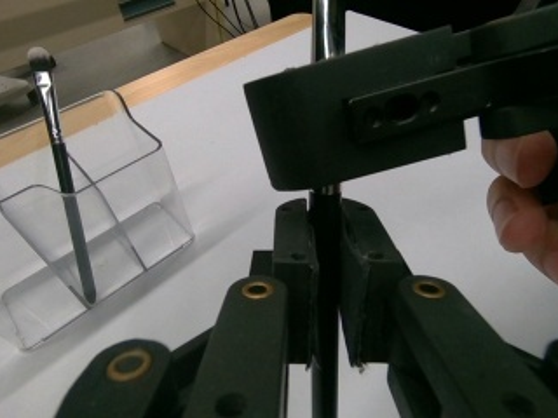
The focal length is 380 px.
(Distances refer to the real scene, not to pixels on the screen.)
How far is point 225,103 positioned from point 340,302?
0.349 meters

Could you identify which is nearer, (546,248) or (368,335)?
(368,335)

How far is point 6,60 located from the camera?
1.183 m

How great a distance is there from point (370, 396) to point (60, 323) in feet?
0.621

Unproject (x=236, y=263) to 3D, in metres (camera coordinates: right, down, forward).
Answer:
(-0.030, 0.038, 0.263)

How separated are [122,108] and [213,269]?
119mm

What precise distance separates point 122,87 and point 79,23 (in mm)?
1019

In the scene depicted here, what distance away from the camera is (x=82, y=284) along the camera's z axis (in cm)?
22.9

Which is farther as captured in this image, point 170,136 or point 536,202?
point 170,136

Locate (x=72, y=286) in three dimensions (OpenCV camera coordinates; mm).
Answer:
(-122, 46, 225)

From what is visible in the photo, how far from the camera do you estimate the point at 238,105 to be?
404mm

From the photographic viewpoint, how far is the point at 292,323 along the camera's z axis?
0.079m

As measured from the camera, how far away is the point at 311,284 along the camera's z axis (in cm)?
7.8

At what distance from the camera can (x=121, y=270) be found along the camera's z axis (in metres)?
0.246

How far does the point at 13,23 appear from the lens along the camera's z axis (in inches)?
45.12

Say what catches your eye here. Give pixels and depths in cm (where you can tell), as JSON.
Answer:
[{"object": "clear divided organizer", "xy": [135, 164]}, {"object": "thin brush", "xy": [68, 201], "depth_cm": 19.5}, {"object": "dark handle", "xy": [325, 223], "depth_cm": 9.4}]

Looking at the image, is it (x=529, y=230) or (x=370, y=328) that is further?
(x=529, y=230)

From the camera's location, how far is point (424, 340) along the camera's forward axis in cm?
6.0
